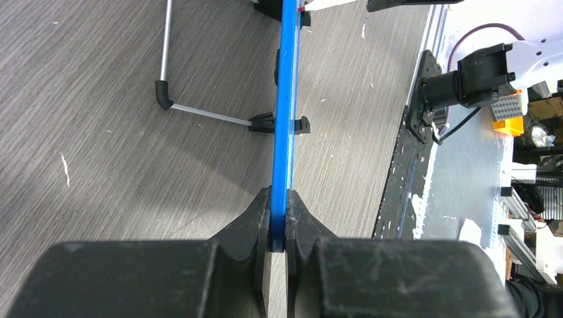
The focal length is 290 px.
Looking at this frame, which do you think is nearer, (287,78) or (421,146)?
(287,78)

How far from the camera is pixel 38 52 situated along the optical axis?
0.685 feet

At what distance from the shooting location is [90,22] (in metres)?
0.23

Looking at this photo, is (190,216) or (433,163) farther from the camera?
(433,163)

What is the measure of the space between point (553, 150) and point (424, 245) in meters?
3.86

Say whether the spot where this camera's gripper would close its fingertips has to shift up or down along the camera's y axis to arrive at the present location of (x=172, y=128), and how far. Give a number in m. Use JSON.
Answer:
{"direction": "up", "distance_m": 0.048}

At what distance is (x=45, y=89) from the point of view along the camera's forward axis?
209 mm

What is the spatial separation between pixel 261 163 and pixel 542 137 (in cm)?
367.4

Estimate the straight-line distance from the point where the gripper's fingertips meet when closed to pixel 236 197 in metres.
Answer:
0.16

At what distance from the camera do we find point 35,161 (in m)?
0.20

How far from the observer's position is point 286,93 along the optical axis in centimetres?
11.5

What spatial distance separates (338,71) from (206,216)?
28.0cm

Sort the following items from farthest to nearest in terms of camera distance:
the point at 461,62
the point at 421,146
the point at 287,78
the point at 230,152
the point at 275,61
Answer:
the point at 421,146
the point at 461,62
the point at 275,61
the point at 230,152
the point at 287,78

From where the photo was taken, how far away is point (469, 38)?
75.6 cm

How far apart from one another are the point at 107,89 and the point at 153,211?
108 millimetres

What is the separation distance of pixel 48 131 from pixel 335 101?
0.33 meters

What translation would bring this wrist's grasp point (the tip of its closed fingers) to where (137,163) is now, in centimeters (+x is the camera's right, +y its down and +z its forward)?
(-12.0, -1.5, 9.5)

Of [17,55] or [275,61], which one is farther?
[275,61]

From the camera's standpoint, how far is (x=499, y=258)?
2.454 ft

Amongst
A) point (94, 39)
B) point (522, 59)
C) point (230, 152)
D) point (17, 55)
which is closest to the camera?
point (17, 55)

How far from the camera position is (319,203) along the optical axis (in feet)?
1.22

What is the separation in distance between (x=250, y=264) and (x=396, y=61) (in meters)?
0.56

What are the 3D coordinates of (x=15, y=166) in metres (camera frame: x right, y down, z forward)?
(-0.184, 0.004, 0.196)

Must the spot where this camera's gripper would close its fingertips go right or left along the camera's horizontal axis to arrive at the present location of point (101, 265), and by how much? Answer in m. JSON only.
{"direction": "left", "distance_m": 0.019}

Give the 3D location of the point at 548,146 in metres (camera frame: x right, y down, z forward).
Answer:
(2.687, -0.151, 2.850)

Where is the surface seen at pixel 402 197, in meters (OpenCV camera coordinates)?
(0.207, 0.062, 0.491)

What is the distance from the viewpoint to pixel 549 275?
888 mm
